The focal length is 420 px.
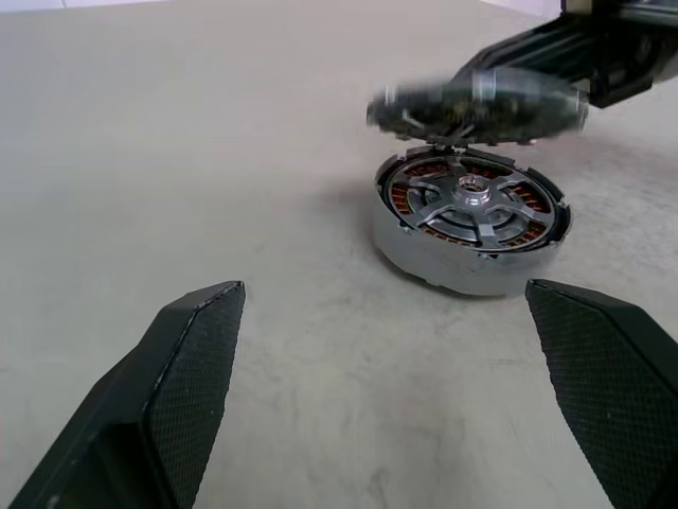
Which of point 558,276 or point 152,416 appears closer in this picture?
point 152,416

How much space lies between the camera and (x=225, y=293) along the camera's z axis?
89 millimetres

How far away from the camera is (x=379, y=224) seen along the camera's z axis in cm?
17.8

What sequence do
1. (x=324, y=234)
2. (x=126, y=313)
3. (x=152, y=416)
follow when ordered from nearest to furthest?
(x=152, y=416) → (x=126, y=313) → (x=324, y=234)

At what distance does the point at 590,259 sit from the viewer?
19.7 cm

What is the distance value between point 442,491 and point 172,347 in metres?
0.089

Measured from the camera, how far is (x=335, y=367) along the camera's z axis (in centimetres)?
14.3

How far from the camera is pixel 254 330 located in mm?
153

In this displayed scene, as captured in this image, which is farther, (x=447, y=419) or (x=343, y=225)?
(x=343, y=225)

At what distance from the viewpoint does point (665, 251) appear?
20.3 centimetres

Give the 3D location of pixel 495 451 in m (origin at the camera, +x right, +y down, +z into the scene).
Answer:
(0.047, 0.058, 0.124)

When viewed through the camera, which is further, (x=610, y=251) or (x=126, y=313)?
(x=610, y=251)

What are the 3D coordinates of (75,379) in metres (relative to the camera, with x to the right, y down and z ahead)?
(-0.084, 0.039, 0.132)

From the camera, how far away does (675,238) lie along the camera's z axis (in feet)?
0.695

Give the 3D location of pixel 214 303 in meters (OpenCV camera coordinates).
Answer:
(-0.025, 0.009, 0.083)

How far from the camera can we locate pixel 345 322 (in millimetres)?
158

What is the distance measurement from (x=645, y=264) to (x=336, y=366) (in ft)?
0.521

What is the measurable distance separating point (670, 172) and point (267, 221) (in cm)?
25.8

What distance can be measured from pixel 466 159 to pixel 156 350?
172mm

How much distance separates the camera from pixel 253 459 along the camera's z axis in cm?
11.7

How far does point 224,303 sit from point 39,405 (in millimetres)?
83

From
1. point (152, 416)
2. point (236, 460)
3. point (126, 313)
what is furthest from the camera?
point (126, 313)

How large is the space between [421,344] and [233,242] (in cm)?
9.2
